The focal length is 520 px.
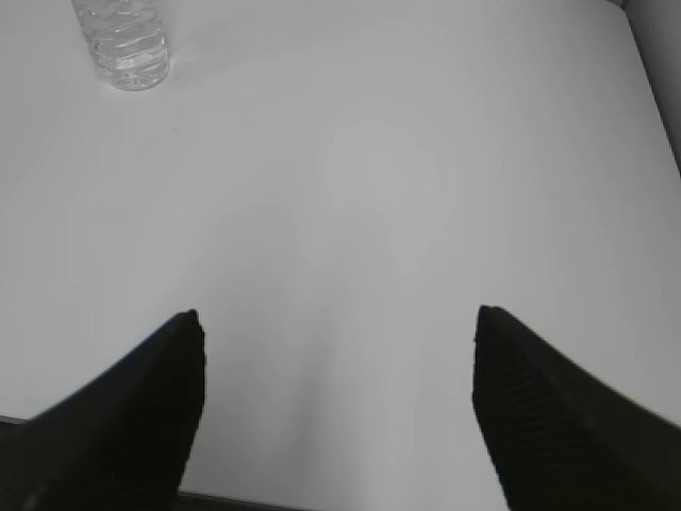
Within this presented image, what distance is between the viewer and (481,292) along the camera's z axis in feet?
1.350

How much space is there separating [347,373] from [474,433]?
0.302 feet

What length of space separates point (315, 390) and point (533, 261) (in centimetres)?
21.3

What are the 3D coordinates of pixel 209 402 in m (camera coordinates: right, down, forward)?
(-0.086, 0.107, 0.338)

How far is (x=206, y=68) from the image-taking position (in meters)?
0.517

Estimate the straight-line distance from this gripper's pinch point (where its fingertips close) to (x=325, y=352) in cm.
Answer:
25.2

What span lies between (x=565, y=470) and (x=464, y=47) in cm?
57.9

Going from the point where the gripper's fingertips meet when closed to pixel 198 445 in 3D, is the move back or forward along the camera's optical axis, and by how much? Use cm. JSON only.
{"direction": "forward", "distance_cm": 20.1}

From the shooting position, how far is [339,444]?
33.3cm

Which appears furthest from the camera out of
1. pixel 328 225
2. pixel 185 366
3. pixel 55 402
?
pixel 328 225

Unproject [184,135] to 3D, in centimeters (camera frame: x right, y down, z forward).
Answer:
(-14.0, -8.9, 46.3)

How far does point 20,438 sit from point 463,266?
379mm

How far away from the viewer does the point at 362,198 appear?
0.450 meters

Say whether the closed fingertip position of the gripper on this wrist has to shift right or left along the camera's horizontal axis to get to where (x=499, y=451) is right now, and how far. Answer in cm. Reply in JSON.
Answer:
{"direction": "right", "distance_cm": 3.3}

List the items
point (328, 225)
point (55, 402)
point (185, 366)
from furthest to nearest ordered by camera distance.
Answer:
point (328, 225), point (55, 402), point (185, 366)

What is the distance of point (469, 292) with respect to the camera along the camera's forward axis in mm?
410

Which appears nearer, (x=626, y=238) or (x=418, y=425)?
(x=418, y=425)

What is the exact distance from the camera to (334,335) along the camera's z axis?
374 mm

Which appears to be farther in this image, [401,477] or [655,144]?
[655,144]

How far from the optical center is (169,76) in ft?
1.655

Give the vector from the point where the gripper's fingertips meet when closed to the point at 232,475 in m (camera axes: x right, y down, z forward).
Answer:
(-0.065, 0.118, 0.195)

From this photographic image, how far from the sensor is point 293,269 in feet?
1.315

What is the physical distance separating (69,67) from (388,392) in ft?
1.353

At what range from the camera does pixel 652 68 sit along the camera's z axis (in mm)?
616

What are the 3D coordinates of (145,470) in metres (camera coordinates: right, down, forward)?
(-0.033, 0.039, 0.087)

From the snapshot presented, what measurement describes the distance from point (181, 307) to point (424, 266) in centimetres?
18.7

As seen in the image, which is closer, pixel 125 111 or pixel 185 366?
pixel 185 366
